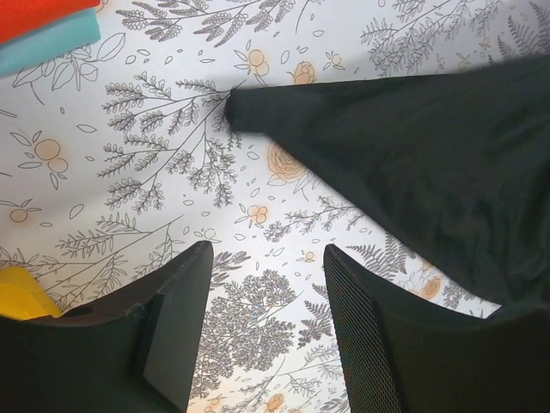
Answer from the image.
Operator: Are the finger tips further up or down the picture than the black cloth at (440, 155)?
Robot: down
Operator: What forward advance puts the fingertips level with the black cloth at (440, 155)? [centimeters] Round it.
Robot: 16 cm
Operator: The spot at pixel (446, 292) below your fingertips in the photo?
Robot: yes
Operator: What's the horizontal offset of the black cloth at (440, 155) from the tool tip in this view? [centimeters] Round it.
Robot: 16 cm to the right
